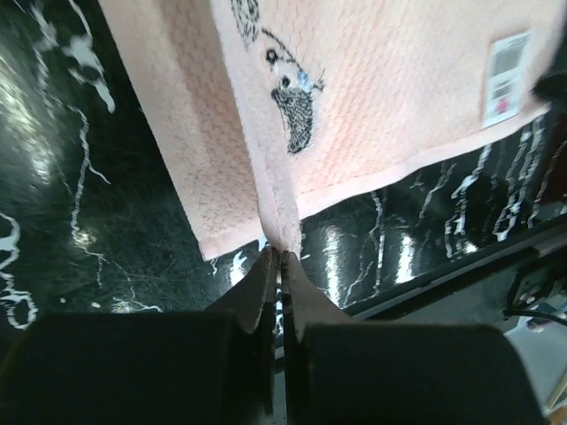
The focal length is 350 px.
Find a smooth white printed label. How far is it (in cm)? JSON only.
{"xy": [508, 50], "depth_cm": 20.3}
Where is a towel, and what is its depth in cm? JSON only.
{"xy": [288, 108], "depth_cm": 16.3}
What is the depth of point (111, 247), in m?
0.166
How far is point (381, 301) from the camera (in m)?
0.283
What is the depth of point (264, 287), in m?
0.098
